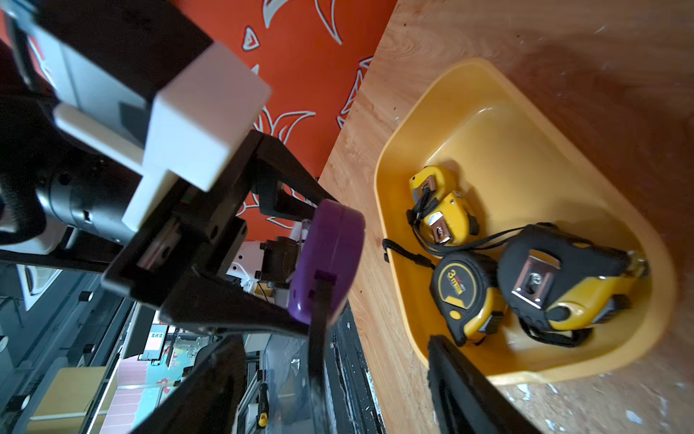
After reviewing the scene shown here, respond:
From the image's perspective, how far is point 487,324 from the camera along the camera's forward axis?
0.191 metres

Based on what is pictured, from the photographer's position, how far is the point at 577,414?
0.160 meters

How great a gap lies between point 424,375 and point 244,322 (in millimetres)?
235

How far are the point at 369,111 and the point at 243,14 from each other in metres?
0.324

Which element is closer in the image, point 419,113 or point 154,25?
point 154,25

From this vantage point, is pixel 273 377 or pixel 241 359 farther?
pixel 273 377

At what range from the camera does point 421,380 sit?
0.265 metres

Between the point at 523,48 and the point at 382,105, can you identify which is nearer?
the point at 523,48

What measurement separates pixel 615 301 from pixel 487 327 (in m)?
0.078

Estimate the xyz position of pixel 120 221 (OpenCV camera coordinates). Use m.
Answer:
(-0.114, 0.005, 0.127)

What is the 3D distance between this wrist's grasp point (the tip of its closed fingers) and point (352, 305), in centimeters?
33.3

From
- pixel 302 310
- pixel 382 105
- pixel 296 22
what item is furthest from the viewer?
pixel 296 22

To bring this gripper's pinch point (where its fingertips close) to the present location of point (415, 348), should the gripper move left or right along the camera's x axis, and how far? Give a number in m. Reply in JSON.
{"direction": "right", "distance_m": 0.062}

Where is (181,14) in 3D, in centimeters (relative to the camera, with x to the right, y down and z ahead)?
(-4.9, -5.7, 7.5)

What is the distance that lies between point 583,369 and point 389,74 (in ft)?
1.567

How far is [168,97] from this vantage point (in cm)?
6.4

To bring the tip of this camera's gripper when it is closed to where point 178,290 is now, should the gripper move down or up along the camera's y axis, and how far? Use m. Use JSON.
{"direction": "up", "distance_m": 0.018}

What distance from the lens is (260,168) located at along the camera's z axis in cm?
16.0

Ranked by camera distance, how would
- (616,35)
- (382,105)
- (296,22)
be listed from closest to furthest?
(616,35)
(382,105)
(296,22)

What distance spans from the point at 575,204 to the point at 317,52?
0.566 meters

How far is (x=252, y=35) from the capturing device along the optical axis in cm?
52.6

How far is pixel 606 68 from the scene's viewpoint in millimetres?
184

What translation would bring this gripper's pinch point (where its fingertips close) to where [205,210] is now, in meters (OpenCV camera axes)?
(-0.069, -0.051, 0.029)

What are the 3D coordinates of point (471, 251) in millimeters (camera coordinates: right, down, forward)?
(117, 33, 215)

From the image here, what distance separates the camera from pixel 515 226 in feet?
0.709

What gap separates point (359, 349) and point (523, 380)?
0.891 feet

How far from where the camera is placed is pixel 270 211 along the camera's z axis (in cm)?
19.0
